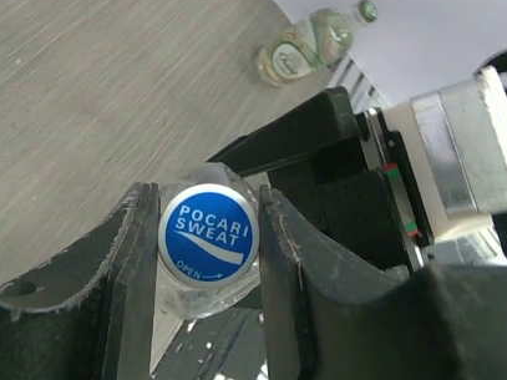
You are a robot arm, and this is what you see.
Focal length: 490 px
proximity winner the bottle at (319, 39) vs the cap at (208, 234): the cap
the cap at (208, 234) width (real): 2.0 cm
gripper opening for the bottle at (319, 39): 6.1 cm
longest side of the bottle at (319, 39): 16.6 cm
